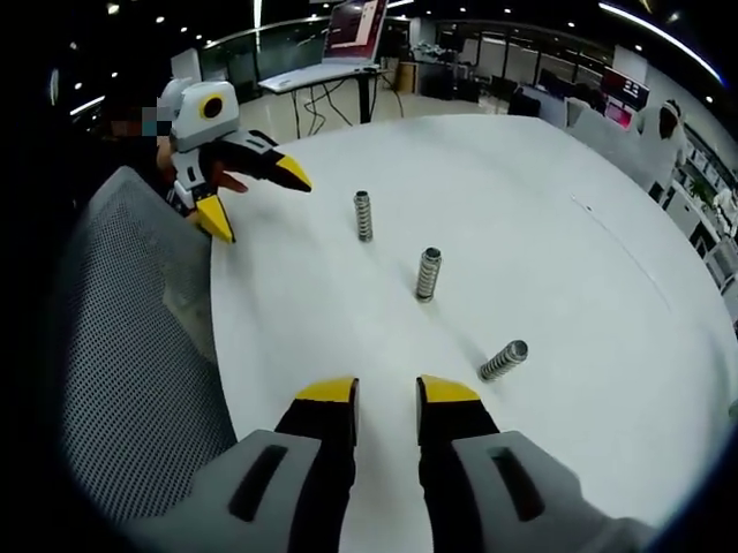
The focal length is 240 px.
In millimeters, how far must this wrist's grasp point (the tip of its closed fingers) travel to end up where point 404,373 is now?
56

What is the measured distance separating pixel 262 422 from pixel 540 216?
0.418 metres

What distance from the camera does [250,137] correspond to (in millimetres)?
227

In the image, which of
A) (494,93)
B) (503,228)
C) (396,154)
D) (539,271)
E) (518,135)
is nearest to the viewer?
(539,271)

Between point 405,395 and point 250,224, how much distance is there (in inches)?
11.37

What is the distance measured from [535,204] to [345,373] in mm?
363

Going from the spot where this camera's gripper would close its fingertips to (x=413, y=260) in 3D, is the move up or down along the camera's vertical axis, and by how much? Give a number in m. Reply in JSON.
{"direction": "up", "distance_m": 0.075}

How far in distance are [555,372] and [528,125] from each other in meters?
0.890

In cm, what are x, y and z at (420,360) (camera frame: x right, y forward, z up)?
(3.4, 18.3, -6.8)

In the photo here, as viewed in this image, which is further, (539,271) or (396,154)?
(396,154)

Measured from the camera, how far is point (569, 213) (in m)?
0.310

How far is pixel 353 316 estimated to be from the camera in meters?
0.211

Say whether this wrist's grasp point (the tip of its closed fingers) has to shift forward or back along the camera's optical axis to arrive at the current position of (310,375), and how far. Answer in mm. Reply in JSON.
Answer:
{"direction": "forward", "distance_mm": 52}

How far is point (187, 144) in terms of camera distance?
17.2cm

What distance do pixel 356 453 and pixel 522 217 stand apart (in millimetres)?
341

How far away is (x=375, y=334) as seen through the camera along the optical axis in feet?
0.654

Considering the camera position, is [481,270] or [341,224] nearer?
[481,270]

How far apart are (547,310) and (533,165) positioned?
1.259 ft

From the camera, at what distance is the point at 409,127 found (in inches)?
20.52

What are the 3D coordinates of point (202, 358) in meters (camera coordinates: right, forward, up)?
(-0.185, 0.197, -0.090)

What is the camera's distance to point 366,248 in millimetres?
262

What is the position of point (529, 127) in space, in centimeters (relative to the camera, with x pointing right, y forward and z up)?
(53.6, 62.5, 51.8)

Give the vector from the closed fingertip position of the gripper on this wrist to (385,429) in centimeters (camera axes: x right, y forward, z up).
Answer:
(0.2, 2.5, -5.0)

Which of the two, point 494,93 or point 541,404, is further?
point 494,93

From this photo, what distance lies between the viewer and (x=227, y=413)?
0.178 m

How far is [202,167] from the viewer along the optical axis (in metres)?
0.202

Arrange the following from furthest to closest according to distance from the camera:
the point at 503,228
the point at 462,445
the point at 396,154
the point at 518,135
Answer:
the point at 518,135 → the point at 396,154 → the point at 503,228 → the point at 462,445
